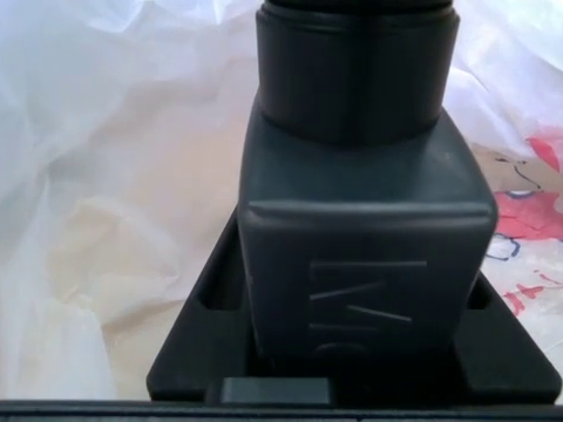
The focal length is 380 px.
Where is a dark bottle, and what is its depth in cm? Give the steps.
Pixel: (368, 211)
Opposite edges: (241, 182), (485, 182)
Size in the image = 485 - 241 = 244 px
Real size ~ 3.7 cm
Distance = focal length * real size / size in the image = 380 * 3.7 / 244 = 5.8 cm
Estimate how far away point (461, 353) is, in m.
0.07
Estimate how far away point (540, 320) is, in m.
0.15
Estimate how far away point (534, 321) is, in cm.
15.0
